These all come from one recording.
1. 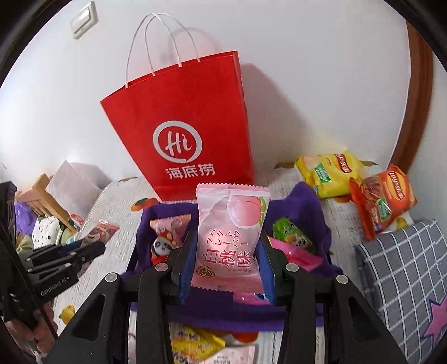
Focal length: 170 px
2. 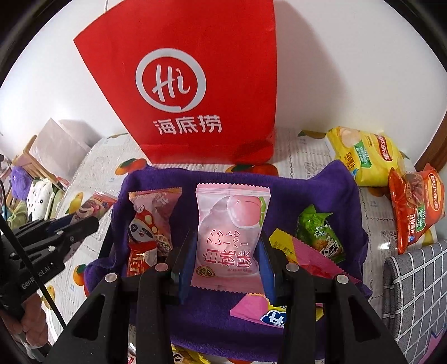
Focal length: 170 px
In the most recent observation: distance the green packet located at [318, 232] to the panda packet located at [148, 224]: 17.7 cm.
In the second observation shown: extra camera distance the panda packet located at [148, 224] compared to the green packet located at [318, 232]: 2.8 cm.
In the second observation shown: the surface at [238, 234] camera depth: 10.7 cm.
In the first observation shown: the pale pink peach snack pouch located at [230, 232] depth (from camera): 10.8 cm.
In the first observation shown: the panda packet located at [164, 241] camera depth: 25.4 cm.
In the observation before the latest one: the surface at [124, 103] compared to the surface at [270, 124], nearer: The surface at [124, 103].
